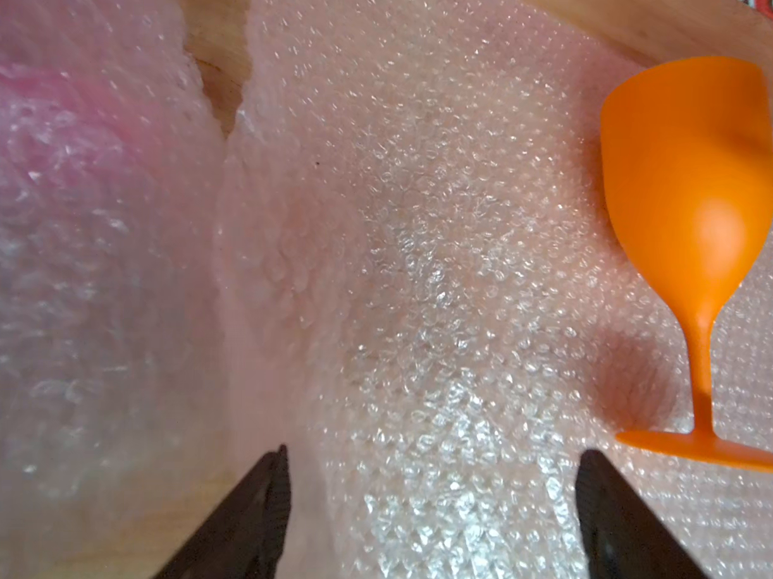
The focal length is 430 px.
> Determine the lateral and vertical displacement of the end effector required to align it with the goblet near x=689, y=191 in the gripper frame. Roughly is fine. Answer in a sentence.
Move 0.12 m to the right and 0.01 m up to align with the goblet near x=689, y=191.
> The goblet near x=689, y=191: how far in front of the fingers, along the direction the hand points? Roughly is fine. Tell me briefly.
0.12 m from the fingertips.
